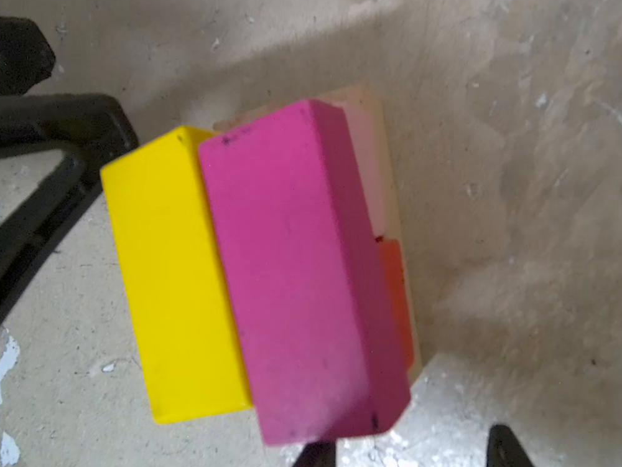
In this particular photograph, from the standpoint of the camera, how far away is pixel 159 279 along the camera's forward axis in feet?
0.34

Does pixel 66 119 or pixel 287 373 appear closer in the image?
pixel 287 373

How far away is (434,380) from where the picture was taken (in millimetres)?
116

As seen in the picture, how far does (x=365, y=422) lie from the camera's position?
79 mm

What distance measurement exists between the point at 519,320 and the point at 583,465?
3.7cm

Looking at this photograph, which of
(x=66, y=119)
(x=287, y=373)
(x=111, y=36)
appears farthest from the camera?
(x=111, y=36)

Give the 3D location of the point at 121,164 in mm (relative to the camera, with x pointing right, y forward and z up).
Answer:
(-41, 109, 15)

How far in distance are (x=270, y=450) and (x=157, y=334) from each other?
0.216ft

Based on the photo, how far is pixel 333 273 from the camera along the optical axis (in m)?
0.08

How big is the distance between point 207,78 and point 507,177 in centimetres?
10.6

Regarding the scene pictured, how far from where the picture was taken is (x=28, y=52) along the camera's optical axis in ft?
0.54

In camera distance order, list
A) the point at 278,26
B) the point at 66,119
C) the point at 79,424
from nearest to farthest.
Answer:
the point at 66,119, the point at 278,26, the point at 79,424

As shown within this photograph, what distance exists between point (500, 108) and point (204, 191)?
0.07 m

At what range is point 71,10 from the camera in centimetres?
18.8

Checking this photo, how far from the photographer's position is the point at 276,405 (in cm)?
9.0

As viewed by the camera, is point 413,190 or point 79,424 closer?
point 413,190

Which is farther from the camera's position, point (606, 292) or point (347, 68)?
point (347, 68)

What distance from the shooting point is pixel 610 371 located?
3.59 inches

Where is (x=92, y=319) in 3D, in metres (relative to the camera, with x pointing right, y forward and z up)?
(-0.082, 0.193, -0.031)

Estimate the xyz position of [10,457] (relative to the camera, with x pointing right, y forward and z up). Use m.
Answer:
(-0.128, 0.228, -0.092)

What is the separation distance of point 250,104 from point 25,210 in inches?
2.52

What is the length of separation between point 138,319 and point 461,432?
0.285 ft

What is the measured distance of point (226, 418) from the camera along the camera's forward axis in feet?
0.52
